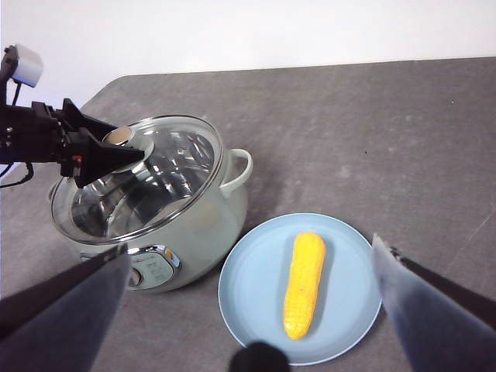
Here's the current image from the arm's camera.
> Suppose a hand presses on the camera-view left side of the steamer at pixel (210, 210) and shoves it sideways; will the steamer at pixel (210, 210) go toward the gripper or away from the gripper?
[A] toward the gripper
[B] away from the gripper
[A]
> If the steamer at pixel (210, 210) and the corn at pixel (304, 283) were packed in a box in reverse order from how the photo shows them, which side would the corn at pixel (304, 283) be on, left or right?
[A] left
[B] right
[A]
